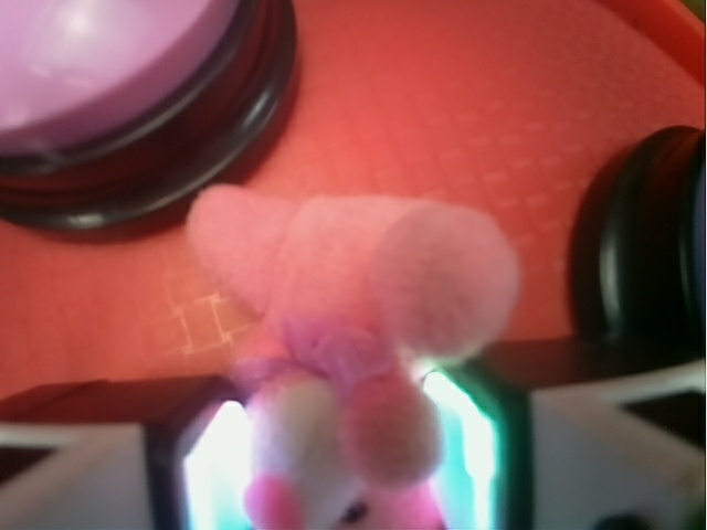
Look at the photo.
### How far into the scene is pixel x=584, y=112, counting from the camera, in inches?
3.7 in

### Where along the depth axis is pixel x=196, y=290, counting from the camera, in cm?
7.8 cm

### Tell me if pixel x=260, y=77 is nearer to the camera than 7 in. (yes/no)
yes

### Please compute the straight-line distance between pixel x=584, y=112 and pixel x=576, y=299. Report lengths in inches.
2.1 in

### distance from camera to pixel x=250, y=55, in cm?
7.1 cm

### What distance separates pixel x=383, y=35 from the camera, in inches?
3.7 in

